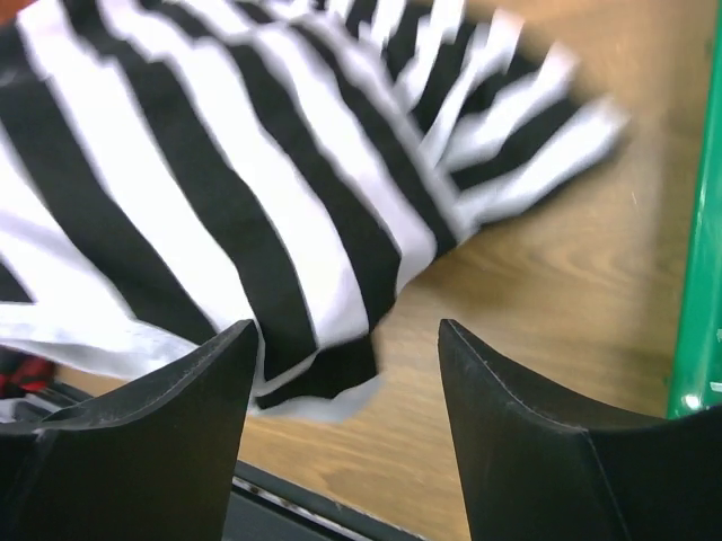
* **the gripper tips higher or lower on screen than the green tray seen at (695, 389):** higher
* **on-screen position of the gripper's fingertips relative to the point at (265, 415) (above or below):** above
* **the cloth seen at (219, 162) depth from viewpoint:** 16.0 cm
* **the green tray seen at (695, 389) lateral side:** right
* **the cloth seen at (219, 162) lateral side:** left
